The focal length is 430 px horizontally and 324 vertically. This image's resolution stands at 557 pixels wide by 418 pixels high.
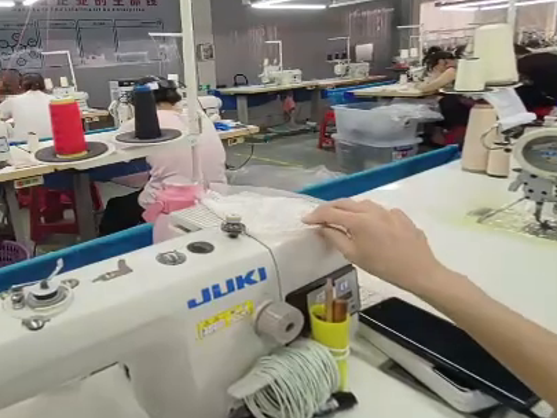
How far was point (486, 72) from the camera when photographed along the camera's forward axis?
1.317 meters

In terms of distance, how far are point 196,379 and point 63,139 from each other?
0.389 metres

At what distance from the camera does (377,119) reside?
143.35 inches

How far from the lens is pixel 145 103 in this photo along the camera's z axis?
607mm

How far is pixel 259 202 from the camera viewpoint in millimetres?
538

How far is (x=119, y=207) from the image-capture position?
6.234 feet

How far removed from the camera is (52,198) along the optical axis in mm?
2597

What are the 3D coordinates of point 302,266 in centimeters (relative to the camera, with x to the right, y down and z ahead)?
(1.7, 7.3, 49.6)

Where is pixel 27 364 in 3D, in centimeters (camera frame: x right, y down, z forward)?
(-17.4, 14.7, 30.6)

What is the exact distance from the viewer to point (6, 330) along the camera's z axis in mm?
295

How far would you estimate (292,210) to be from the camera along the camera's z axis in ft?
1.740

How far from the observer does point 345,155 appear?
404.8 cm

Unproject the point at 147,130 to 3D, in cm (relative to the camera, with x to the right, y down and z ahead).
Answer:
(-19.5, -15.3, 63.4)
